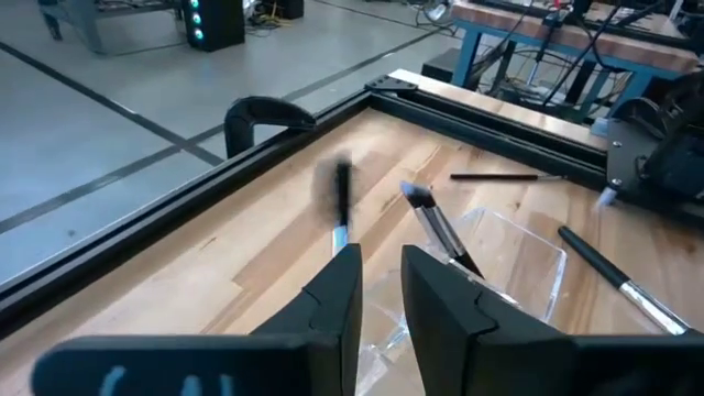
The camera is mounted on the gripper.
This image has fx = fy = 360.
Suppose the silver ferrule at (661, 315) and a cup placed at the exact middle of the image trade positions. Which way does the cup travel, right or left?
Right
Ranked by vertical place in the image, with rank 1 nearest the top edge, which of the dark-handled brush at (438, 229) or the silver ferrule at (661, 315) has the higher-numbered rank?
The silver ferrule
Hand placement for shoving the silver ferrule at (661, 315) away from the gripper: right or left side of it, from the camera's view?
Left
